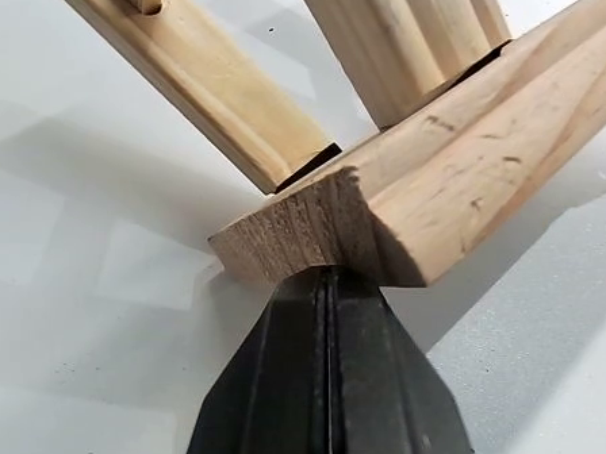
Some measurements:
Which is nearer to the camera, would you say: the point at (349, 231) or the point at (544, 361)? Tell me briefly.

The nearer one is the point at (349, 231).

Estimate the real-world distance between the point at (579, 197) and the point at (448, 6). Tell me briefly.

My estimate is 173 mm.

Please compute the straight-line distance between the point at (277, 203) and the point at (349, 231). Tell me briefly.

approx 26 mm

Please give distance of the point at (544, 361) from the point at (540, 383). Tell me briefly.

Around 10 mm, point to point.

Please tell me the depth of the point at (448, 6) as seen from the camera. Tell me briefly.

Its depth is about 89 mm.

distance camera the point at (579, 197)
Tell me briefly.

Approximately 214 mm.

